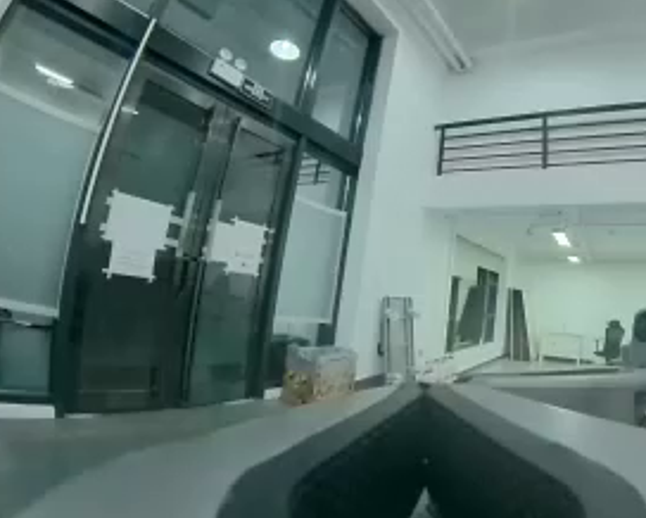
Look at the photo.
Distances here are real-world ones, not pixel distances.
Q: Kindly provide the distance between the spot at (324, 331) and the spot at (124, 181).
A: 2.46 m.
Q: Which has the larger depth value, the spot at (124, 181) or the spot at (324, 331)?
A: The spot at (324, 331).
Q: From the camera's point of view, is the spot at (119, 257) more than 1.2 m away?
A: Yes.
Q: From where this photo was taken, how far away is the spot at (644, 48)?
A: 2.71 m.
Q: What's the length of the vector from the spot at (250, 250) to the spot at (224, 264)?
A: 0.28 m.
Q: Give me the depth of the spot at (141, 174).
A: 2.56 m.
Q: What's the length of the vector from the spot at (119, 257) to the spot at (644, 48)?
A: 5.80 m.
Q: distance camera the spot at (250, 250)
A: 3.27 m.
